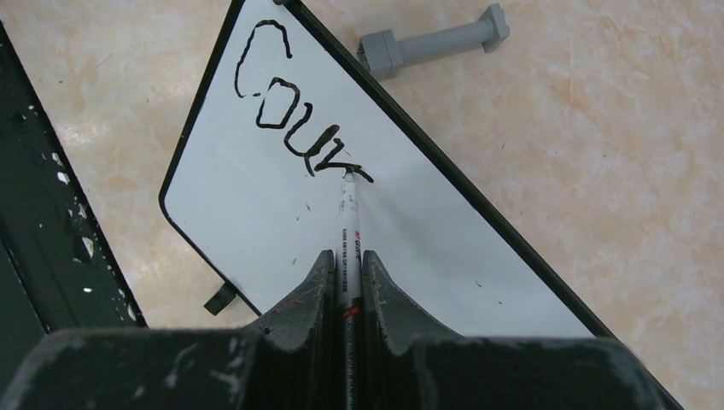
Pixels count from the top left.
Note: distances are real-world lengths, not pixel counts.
1. Any idea how far pixel [499, 323] is from pixel [658, 350]? Tell me briefly.
~306 mm
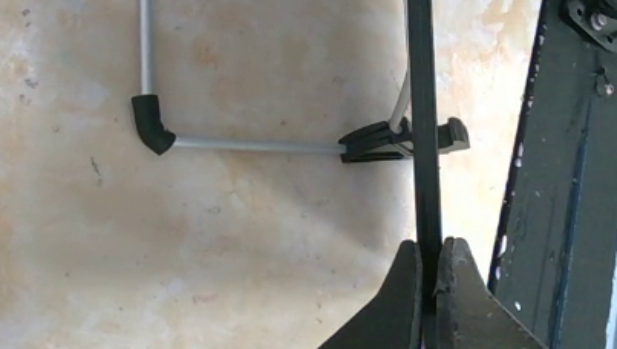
2. Any idea how far pixel [144, 94] is from pixel [176, 78]? Tell me briefly.
~18 mm
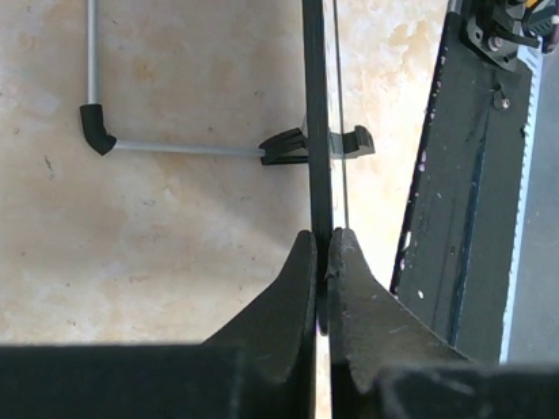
3. Any idea how far pixel [177, 190] is from pixel [117, 395]? Tell me briefly.
~292 mm
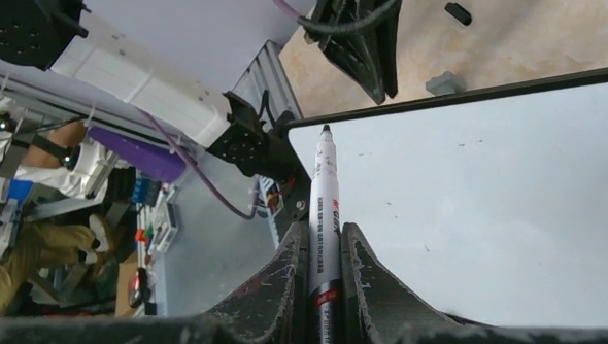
4. Any idea how far pixel [156, 8] is from pixel [83, 181]? Tell me briefly.
~950 mm
